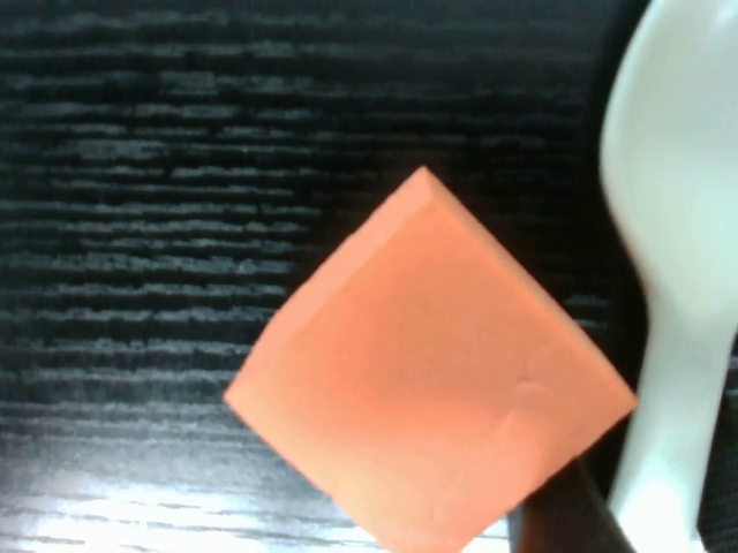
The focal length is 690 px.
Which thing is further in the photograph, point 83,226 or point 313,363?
point 83,226

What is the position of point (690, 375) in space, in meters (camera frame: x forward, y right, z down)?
(0.109, 0.051, 0.014)

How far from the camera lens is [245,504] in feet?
0.46

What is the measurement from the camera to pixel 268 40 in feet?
0.40

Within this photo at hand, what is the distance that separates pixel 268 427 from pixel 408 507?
0.02 m

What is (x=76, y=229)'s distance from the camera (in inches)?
5.13

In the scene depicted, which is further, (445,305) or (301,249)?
(301,249)

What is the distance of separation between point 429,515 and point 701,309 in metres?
0.05

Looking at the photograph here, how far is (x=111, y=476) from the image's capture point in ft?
0.46

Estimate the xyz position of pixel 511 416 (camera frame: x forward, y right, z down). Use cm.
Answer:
(9.3, 1.9, 1.7)

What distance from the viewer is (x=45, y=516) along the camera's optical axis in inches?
5.64

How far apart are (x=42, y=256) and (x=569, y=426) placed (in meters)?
0.10

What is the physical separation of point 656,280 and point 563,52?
0.04 m

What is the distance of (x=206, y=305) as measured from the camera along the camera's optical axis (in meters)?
0.13

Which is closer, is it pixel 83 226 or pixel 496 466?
pixel 496 466

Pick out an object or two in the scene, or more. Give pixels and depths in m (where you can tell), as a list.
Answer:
- orange block (428,368): 0.092 m
- spoon (669,232)

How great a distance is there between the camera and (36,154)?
0.419 ft

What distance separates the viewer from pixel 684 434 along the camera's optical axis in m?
0.11
